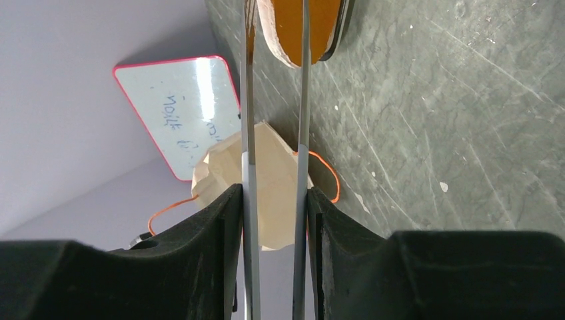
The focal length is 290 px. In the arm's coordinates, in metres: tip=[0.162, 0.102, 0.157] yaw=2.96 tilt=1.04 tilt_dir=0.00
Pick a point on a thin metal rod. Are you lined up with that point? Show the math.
Thin metal rod: pixel (299, 285)
Going straight down, the gripper lands at: (477, 86)
Gap right in the image ~ 0.042 m (measured parallel to the ground, though from here the point appears left of the landing spot)
Gap up in the image ~ -0.002 m
Image right, in the arm's axes = (cos(yaw), sin(yaw)) = (cos(2.96), sin(2.96)) = (-0.984, 0.181)
Image up, in the arm's axes = (-sin(yaw), cos(yaw)) = (-0.181, -0.984)
Move = gap right * image right + gap up * image up = 0.042 * (-0.984, 0.181) + (-0.002) * (-0.181, -0.984) = (-0.041, 0.010) m
Goal = tip + move = (0.162, 0.102) + (-0.041, 0.010) = (0.121, 0.112) m
Length of the move = sqrt((-0.041)**2 + 0.010**2) = 0.042 m
Lined up (within 0.02 m)? 0.042 >= 0.02, so no
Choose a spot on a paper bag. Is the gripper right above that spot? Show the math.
Paper bag: pixel (218, 167)
Going straight down, the gripper lands at: (477, 86)
Gap right in the image ~ -0.194 m
Gap up in the image ~ -0.258 m
Image right, in the arm's axes = (cos(yaw), sin(yaw)) = (cos(2.96), sin(2.96)) = (-0.984, 0.181)
Image up, in the arm's axes = (-sin(yaw), cos(yaw)) = (-0.181, -0.984)
Move = gap right * image right + gap up * image up = -0.194 * (-0.984, 0.181) + (-0.258) * (-0.181, -0.984) = (0.238, 0.219) m
Goal = tip + move = (0.162, 0.102) + (0.238, 0.219) = (0.400, 0.321) m
Length of the move = sqrt(0.238**2 + 0.219**2) = 0.323 m
Lined up (within 0.02 m)? 0.323 >= 0.02, so no
